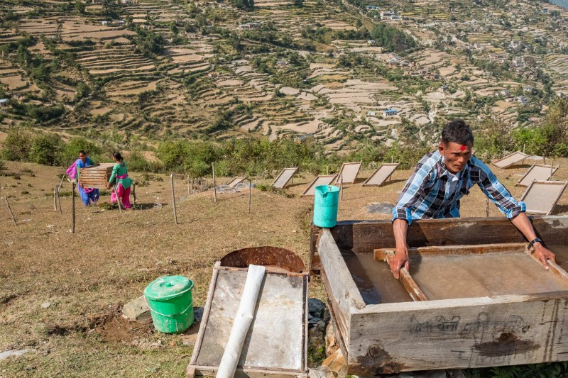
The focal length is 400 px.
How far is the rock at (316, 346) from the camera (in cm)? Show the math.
Edge pixels: (319, 321), (318, 365)
Actual span: about 36.1 cm
Apparent span = sqrt((319 - 318)^2 + (365 - 321)^2) = 44 px
Depth = focal length * actual span / apparent span = 400 * 36.1 / 44 = 328.2 cm
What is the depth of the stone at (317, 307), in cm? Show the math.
Edge pixels: (316, 298), (316, 317)
Actual span: about 17.9 cm
Apparent span = 317 - 298 = 19 px
Depth = focal length * actual span / apparent span = 400 * 17.9 / 19 = 376.8 cm
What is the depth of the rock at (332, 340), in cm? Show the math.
Edge pixels: (331, 319), (331, 353)
Actual span: about 26.5 cm
Apparent span = 353 - 319 = 34 px
Depth = focal length * actual span / apparent span = 400 * 26.5 / 34 = 311.8 cm
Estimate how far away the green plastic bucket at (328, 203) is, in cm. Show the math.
Edge pixels: (327, 184), (323, 228)
Actual span: about 31.5 cm
Apparent span = sqrt((327 - 323)^2 + (228 - 184)^2) = 44 px
Depth = focal length * actual span / apparent span = 400 * 31.5 / 44 = 286.4 cm
